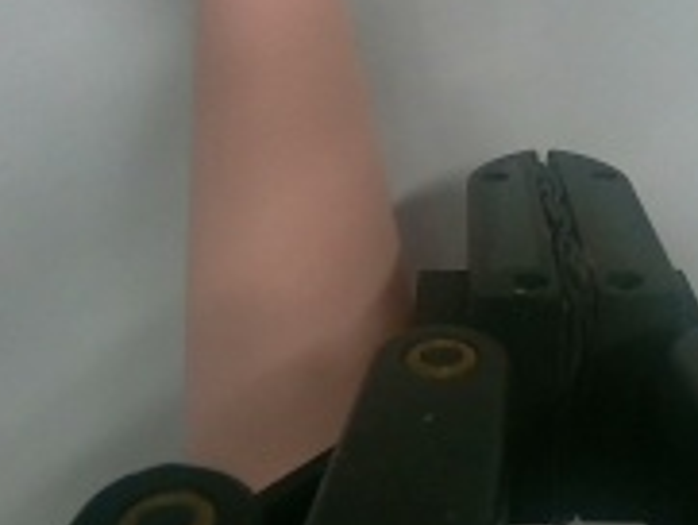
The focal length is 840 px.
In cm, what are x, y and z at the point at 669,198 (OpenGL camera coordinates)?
(4.3, 0.9, -10.9)

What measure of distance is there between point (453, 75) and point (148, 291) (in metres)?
0.051

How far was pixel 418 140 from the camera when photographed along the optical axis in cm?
11.4

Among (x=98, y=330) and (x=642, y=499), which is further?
(x=98, y=330)

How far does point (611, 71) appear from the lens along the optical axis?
11.2 cm

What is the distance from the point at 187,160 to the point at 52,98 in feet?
0.073

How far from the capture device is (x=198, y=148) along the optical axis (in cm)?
10.2

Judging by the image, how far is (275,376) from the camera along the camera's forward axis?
9.3cm

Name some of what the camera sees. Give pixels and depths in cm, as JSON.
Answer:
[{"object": "pink handle", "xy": [275, 121], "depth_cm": 9.8}]

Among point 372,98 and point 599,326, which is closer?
point 599,326

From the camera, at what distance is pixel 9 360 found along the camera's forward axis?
11.8cm

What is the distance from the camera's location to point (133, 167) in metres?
0.119

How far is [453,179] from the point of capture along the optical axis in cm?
11.1

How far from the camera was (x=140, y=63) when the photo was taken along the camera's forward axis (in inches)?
4.78

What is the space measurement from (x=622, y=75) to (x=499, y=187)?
0.119 ft

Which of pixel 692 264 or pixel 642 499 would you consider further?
pixel 692 264

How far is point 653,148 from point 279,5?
5.3cm

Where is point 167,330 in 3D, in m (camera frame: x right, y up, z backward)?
(-0.023, -0.009, -0.115)
